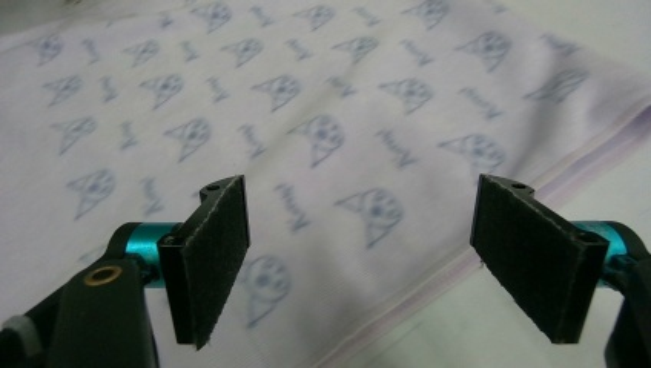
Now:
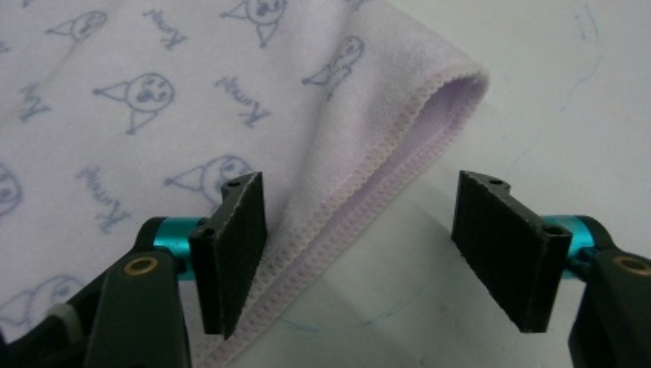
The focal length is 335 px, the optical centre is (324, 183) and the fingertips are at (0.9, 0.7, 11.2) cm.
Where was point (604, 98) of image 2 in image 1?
out of view
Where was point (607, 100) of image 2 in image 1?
out of view
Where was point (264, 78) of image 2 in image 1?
[495, 91]
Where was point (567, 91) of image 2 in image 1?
out of view
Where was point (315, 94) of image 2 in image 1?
[535, 104]
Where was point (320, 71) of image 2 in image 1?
[536, 91]
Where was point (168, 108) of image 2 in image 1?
[428, 102]
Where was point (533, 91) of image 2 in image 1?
out of view
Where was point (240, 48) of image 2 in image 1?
[473, 70]
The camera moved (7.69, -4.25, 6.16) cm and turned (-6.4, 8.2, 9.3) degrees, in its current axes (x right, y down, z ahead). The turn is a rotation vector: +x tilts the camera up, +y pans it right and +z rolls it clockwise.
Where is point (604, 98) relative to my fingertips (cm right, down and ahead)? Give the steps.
Same point in image 1: out of view, so can't triangulate
Estimated depth ≈ 12.2 cm
Right of the camera = (x − centre x) × depth ÷ focal length = (604 − 324) × 12.2 ÷ 335 = 10.2 cm
Down from the camera = (y − centre y) × depth ÷ focal length = (98 − 183) × 12.2 ÷ 335 = -3.1 cm
From the fingertips = (right, down, depth) − fingertips = (10.2, -3.1, 12.2) − (0.9, 0.7, 11.2) = (9.3, -3.8, 1.0) cm
Between the fingers? no
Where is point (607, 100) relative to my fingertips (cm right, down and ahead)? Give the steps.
Same point in image 1: out of view, so can't triangulate
Estimated depth ≈ 12.2 cm
Right of the camera = (x − centre x) × depth ÷ focal length = (607 − 324) × 12.2 ÷ 335 = 10.3 cm
Down from the camera = (y − centre y) × depth ÷ focal length = (100 − 183) × 12.2 ÷ 335 = -3.0 cm
From the fingertips = (right, down, depth) − fingertips = (10.3, -3.0, 12.2) − (0.9, 0.7, 11.2) = (9.4, -3.7, 1.0) cm
Between the fingers? no
